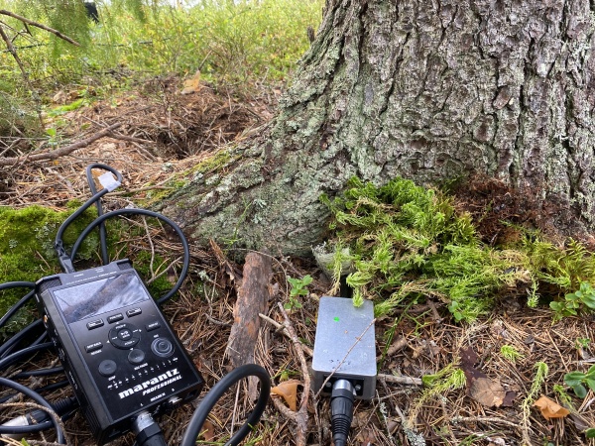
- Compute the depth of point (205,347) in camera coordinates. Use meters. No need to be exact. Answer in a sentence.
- From the viewpoint of this photo, point (205,347) is 0.51 meters away.
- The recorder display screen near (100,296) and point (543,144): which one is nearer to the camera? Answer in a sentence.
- The nearer to the camera, of the recorder display screen near (100,296) and point (543,144), is the recorder display screen near (100,296).
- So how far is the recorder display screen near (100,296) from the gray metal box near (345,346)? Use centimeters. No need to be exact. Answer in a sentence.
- The actual distance between the recorder display screen near (100,296) and the gray metal box near (345,346) is close to 23 centimeters.
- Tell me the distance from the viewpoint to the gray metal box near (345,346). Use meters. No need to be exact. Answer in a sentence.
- The gray metal box near (345,346) lies at roughly 0.46 meters from the camera.
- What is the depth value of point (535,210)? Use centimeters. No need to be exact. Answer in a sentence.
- Along the camera's viewing axis, point (535,210) is 55 centimeters out.
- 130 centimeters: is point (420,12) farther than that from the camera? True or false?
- false
